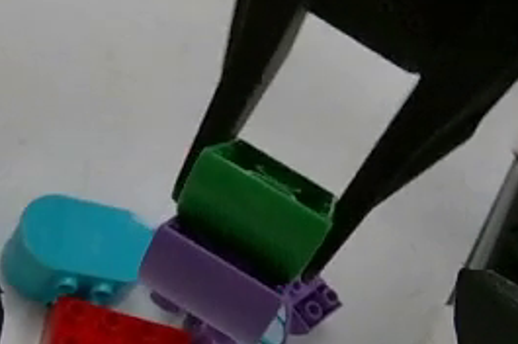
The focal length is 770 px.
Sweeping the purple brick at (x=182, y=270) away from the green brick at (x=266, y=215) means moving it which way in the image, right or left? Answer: Left.
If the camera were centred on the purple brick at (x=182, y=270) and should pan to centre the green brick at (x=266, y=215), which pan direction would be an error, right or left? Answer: Left.
